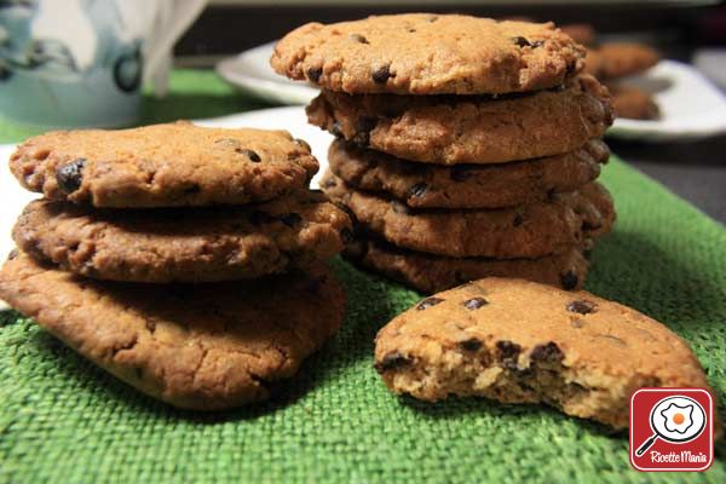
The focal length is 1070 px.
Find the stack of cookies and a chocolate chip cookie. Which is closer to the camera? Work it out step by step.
Stack of cookies: pixel (460, 144), depth ~ 22.9 cm
Chocolate chip cookie: pixel (183, 238), depth ~ 20.5 cm
Depths: 20.5 < 22.9
Closer: chocolate chip cookie
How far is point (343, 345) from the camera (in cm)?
22.9
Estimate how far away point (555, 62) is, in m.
0.233
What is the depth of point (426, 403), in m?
0.209
